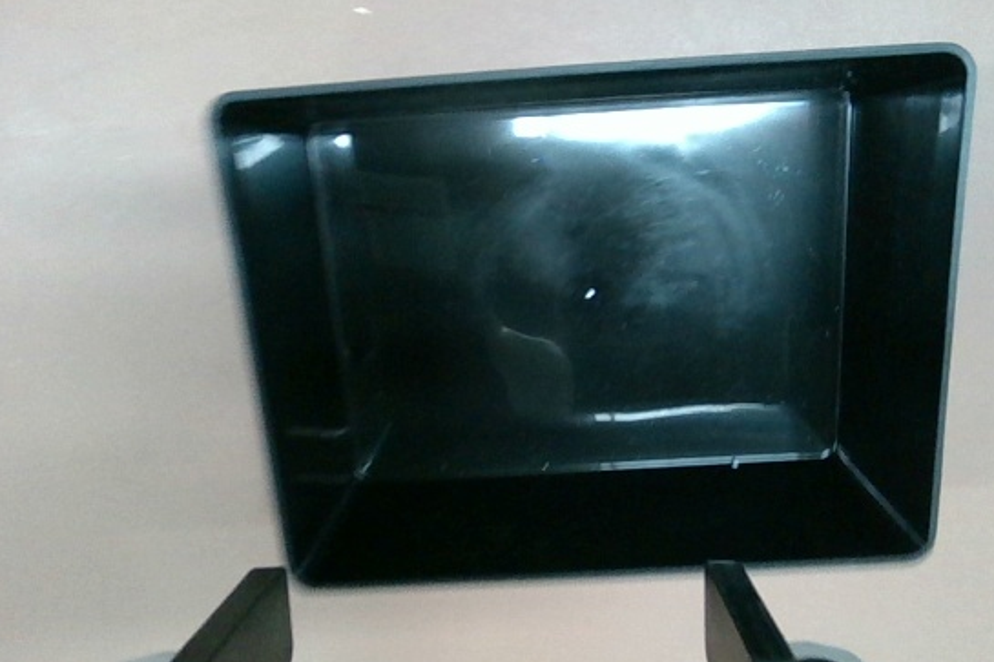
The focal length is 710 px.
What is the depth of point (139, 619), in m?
0.48
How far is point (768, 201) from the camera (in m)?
0.40
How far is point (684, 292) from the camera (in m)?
0.42
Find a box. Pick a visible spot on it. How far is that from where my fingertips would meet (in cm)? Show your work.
Where the fingertips would meet: at (498, 577), depth ≈ 16.4 cm
Box: at (595, 320), depth ≈ 42.0 cm
Forward = object depth − fingertip depth = 42.0 − 16.4 = 25.6 cm
Right of the fingertips ≈ 4.1 cm
Down from the fingertips ≈ -6.0 cm
Distance = √(forward² + right² + down²) = √(25.6² + 4.1² + (-6.0)²) = 26.6 cm
